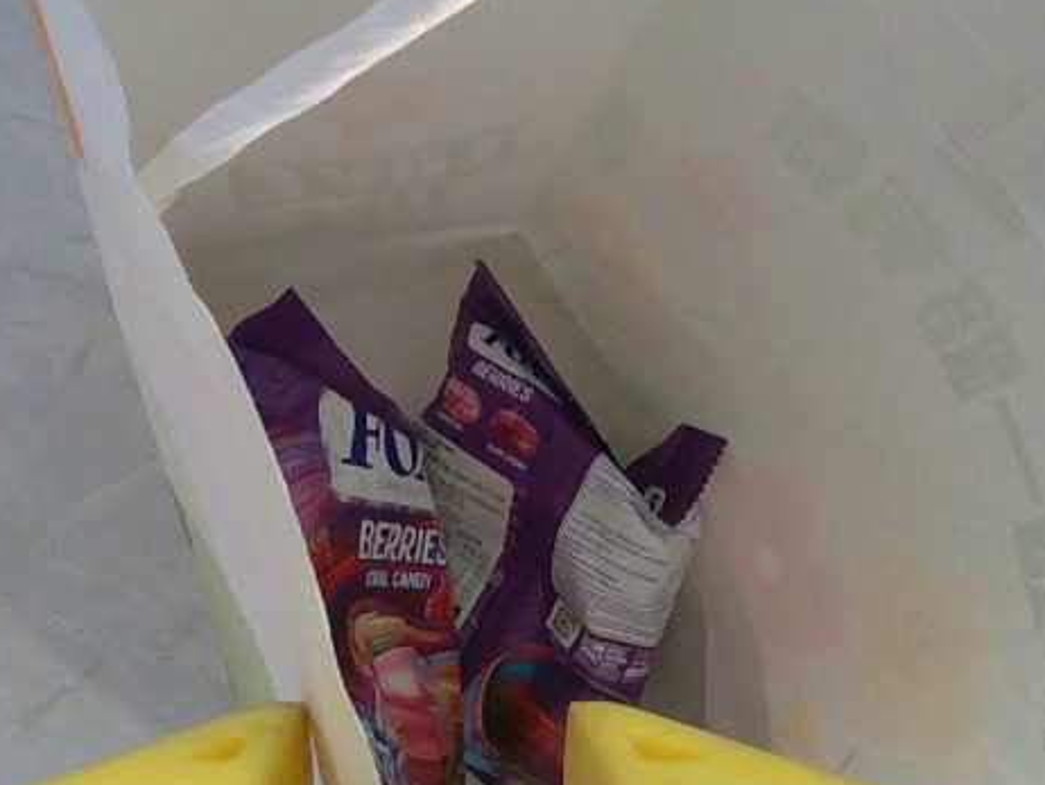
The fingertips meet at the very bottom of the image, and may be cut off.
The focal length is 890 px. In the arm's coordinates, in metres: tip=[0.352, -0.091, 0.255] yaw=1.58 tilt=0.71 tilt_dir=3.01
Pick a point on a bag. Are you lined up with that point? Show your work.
Bag: at (795, 141)
Spot straight below the gripper: (373, 687)
Error right in the picture ≈ 0.081 m
Error up in the picture ≈ 0.108 m
Picture right, in the arm's axes = (cos(yaw), sin(yaw)) = (cos(1.58), sin(1.58)) = (-0.009, 1.000)
Picture up, in the arm's axes = (-sin(yaw), cos(yaw)) = (-1.000, -0.009)
Move = error right × picture right + error up × picture up = 0.081 × (-0.009, 1.000) + 0.108 × (-1.000, -0.009) = (-0.109, 0.080) m
Target = tip + move = (0.352, -0.091) + (-0.109, 0.080) = (0.243, -0.011) m
Length of the move = √((-0.109)² + 0.080²) = 0.135 m
Lined up (within 0.02 m)? 0.135 ≥ 0.02, so no
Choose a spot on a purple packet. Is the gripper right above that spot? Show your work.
Purple packet: at (347, 451)
Spot straight below the gripper: (373, 687)
Error right in the picture ≈ -0.006 m
Error up in the picture ≈ 0.058 m
Picture right, in the arm's axes = (cos(yaw), sin(yaw)) = (cos(1.58), sin(1.58)) = (-0.009, 1.000)
Picture up, in the arm's axes = (-sin(yaw), cos(yaw)) = (-1.000, -0.009)
Move = error right × picture right + error up × picture up = -0.006 × (-0.009, 1.000) + 0.058 × (-1.000, -0.009) = (-0.058, -0.007) m
Target = tip + move = (0.352, -0.091) + (-0.058, -0.007) = (0.294, -0.098) m
Length of the move = √((-0.058)² + (-0.007)²) = 0.058 m
Lined up (within 0.02 m)? 0.058 ≥ 0.02, so no
